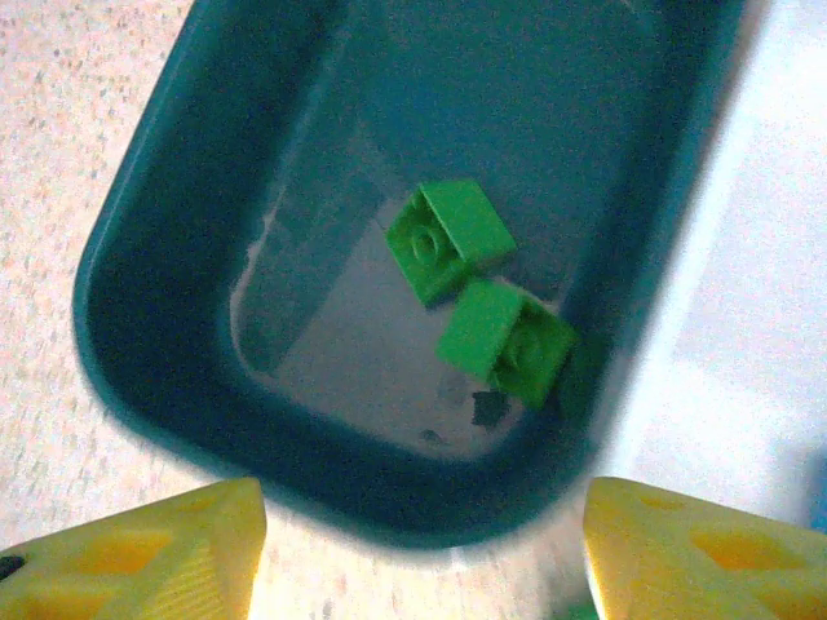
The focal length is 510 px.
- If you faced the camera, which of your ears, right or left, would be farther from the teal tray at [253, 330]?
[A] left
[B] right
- A
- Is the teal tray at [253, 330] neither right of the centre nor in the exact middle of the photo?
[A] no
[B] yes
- B
